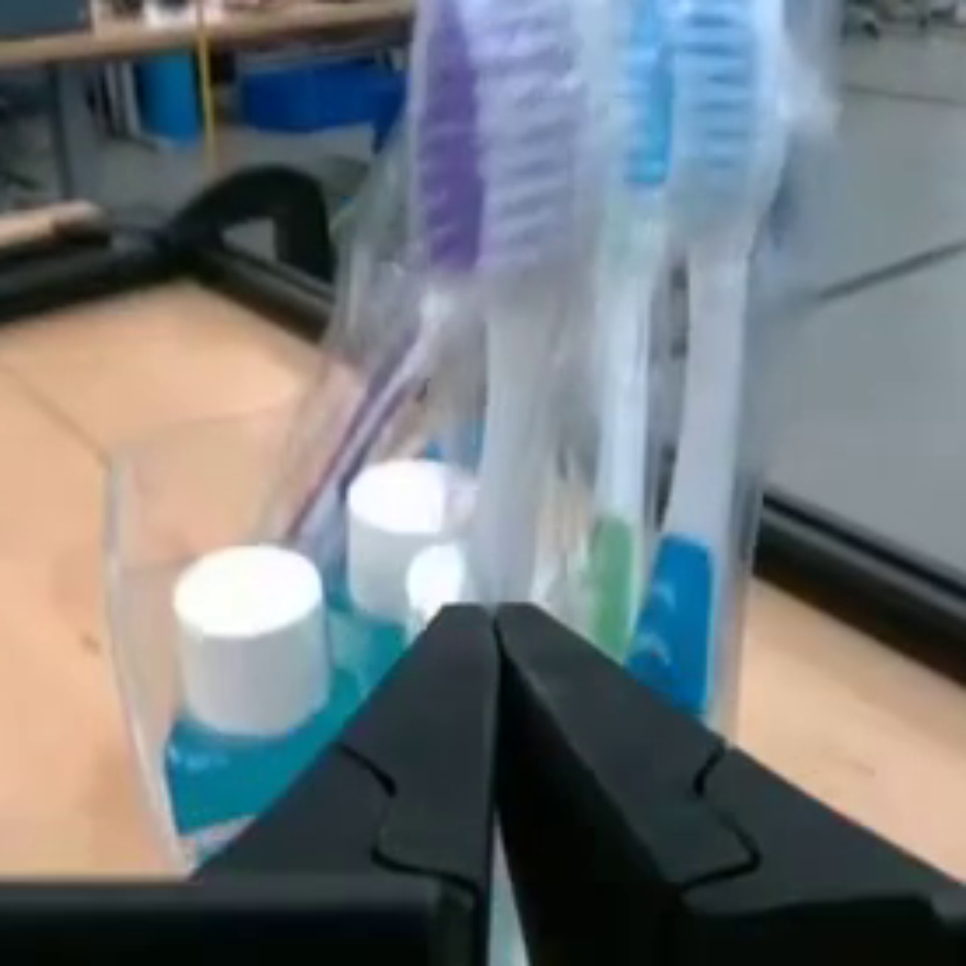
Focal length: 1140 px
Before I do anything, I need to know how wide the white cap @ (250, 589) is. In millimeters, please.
About 21 millimeters across.

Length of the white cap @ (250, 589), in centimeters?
About 3.1 centimeters, I think.

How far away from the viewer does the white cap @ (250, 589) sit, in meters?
It's about 0.175 meters away.

